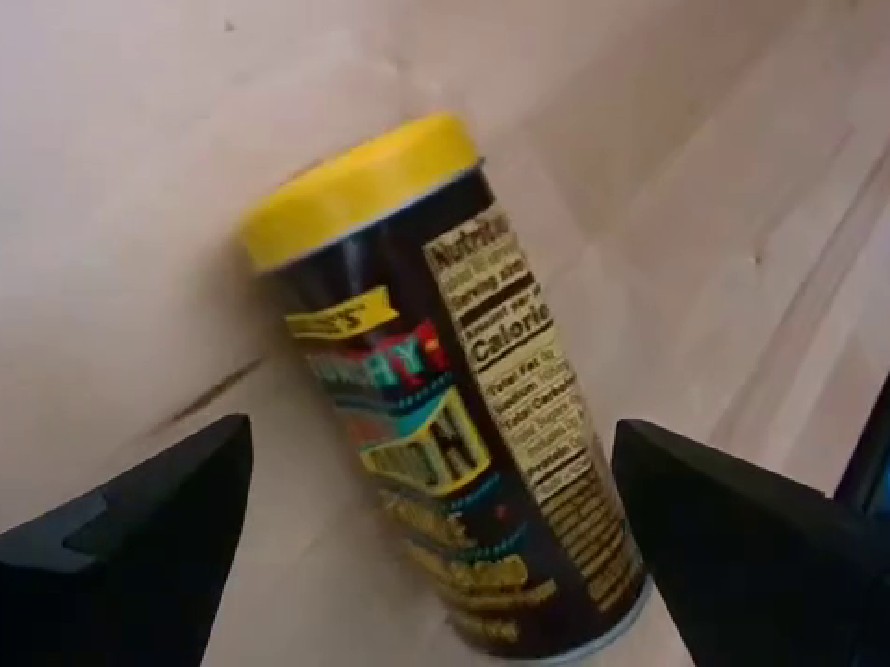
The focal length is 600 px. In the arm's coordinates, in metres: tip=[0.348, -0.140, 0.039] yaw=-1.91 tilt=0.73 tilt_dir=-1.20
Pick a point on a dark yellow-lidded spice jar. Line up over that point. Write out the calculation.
Dark yellow-lidded spice jar: at (460, 388)
Going straight down, the gripper lands at: (417, 444)
Offset right in the picture ≈ 0.006 m
Offset up in the picture ≈ 0.011 m
Picture right, in the arm's axes = (cos(yaw), sin(yaw)) = (cos(-1.91), sin(-1.91)) = (-0.333, -0.943)
Picture up, in the arm's axes = (-sin(yaw), cos(yaw)) = (0.943, -0.333)
Move = offset right * picture right + offset up * picture up = 0.006 * (-0.333, -0.943) + 0.011 * (0.943, -0.333) = (0.008, -0.009) m
Goal = tip + move = (0.348, -0.140) + (0.008, -0.009) = (0.356, -0.149) m
Length of the move = sqrt(0.008^2 + (-0.009)^2) = 0.012 m
Lined up before moving (within 0.02 m)? 0.012 < 0.02, so yes
